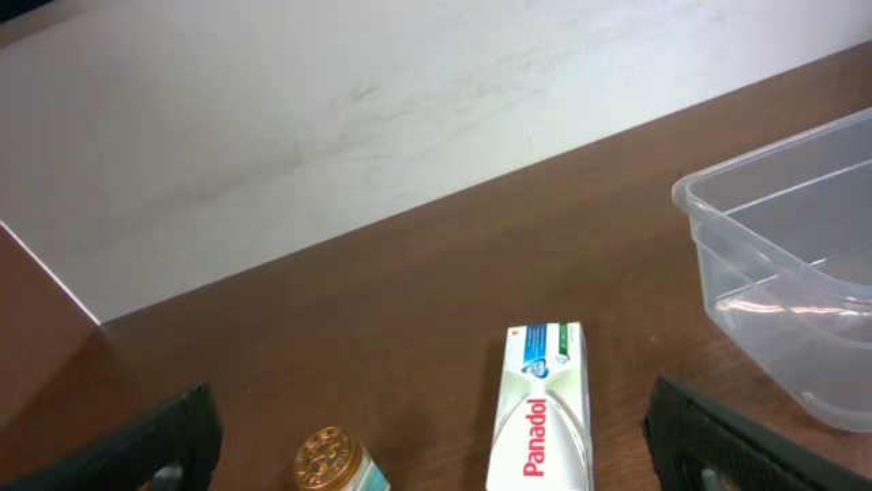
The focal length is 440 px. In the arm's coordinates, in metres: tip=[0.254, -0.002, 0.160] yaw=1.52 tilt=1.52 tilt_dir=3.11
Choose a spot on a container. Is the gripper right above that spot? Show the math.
Container: pixel (334, 465)
Spot straight below the gripper: below the picture
Offset right in the picture ≈ -0.093 m
Offset up in the picture ≈ 0.077 m
Picture right, in the arm's axes = (cos(yaw), sin(yaw)) = (cos(1.52), sin(1.52)) = (0.051, 0.999)
Picture up, in the arm's axes = (-sin(yaw), cos(yaw)) = (-0.999, 0.051)
Move = offset right * picture right + offset up * picture up = -0.093 * (0.051, 0.999) + 0.077 * (-0.999, 0.051) = (-0.082, -0.089) m
Target = tip + move = (0.254, -0.002) + (-0.082, -0.089) = (0.172, -0.091) m
Length of the move = sqrt((-0.082)^2 + (-0.089)^2) = 0.121 m
Lined up (within 0.02 m)? 0.121 >= 0.02, so no
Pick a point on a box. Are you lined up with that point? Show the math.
Box: pixel (540, 448)
Spot straight below the gripper: below the picture
Offset right in the picture ≈ 0.010 m
Offset up in the picture ≈ 0.086 m
Picture right, in the arm's axes = (cos(yaw), sin(yaw)) = (cos(1.52), sin(1.52)) = (0.051, 0.999)
Picture up, in the arm's axes = (-sin(yaw), cos(yaw)) = (-0.999, 0.051)
Move = offset right * picture right + offset up * picture up = 0.010 * (0.051, 0.999) + 0.086 * (-0.999, 0.051) = (-0.085, 0.014) m
Target = tip + move = (0.254, -0.002) + (-0.085, 0.014) = (0.169, 0.012) m
Length of the move = sqrt((-0.085)^2 + 0.014^2) = 0.086 m
Lined up (within 0.02 m)? 0.086 >= 0.02, so no
